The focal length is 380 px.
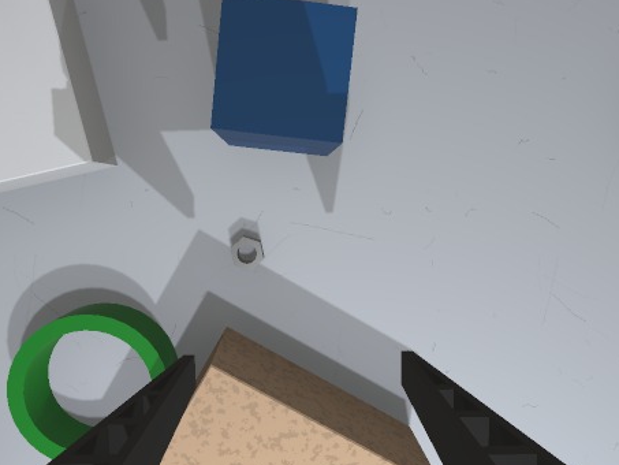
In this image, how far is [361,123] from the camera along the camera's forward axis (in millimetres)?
245

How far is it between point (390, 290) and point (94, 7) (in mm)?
260

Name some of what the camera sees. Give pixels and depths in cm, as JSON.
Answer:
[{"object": "cube", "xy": [282, 73], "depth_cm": 17.7}, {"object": "nut", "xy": [241, 260], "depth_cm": 24.2}]

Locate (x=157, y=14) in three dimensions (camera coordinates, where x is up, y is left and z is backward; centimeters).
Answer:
(13.6, 9.5, -22.9)

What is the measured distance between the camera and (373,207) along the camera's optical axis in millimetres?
251

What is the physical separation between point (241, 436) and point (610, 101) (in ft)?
1.018

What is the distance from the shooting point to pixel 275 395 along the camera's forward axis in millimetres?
203

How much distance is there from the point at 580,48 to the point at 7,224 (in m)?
0.389

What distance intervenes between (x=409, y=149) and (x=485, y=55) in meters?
0.078

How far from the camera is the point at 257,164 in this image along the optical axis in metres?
0.243

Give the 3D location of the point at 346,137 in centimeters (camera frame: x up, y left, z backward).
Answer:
(6.2, -2.4, -24.5)

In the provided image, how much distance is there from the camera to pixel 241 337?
9.78 inches

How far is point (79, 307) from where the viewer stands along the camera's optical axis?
0.800ft

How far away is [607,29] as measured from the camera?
0.251 meters

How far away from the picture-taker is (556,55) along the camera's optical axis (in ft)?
0.821
